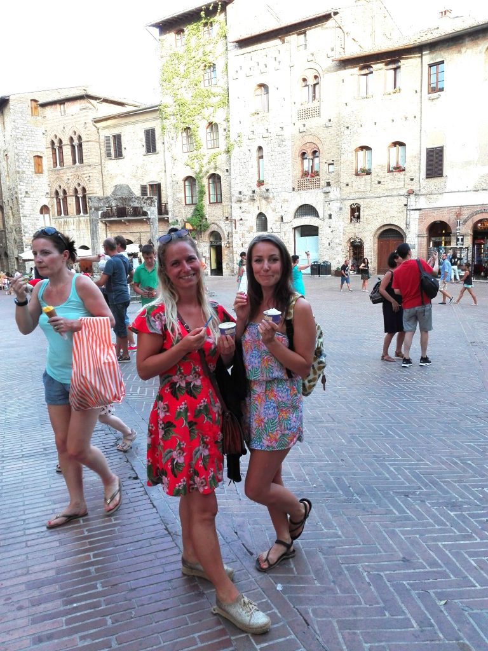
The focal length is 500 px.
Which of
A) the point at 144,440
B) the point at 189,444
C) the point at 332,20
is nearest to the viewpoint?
the point at 189,444

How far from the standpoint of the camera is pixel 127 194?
1479 inches

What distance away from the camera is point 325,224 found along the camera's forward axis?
3066cm

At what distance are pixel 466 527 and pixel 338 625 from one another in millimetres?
1359

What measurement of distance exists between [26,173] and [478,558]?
4274 centimetres

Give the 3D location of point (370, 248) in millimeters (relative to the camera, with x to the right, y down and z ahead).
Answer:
(7399, -4469, 29375)

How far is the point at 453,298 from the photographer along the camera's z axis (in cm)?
1792

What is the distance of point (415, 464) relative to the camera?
14.5 feet

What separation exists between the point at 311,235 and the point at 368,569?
98.5ft

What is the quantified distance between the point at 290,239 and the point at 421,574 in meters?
29.9

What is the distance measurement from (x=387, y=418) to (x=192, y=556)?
3.33 m

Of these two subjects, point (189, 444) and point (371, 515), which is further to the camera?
point (371, 515)

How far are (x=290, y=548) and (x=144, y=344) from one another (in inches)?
62.9

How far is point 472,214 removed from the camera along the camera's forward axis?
85.4ft

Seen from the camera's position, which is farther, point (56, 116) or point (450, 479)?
point (56, 116)

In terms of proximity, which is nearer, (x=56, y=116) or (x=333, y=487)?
(x=333, y=487)

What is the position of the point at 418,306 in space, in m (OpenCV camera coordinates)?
(2.64, -0.28, 7.61)

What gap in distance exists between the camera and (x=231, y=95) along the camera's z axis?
32.9 metres

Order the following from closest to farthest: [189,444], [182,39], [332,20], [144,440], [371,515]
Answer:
[189,444]
[371,515]
[144,440]
[332,20]
[182,39]

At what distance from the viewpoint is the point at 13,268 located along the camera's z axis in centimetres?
4175

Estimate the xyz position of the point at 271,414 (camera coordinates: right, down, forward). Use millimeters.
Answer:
(143, 469, 2660)

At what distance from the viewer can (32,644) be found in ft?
8.14

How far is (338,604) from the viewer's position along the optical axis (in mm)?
2678
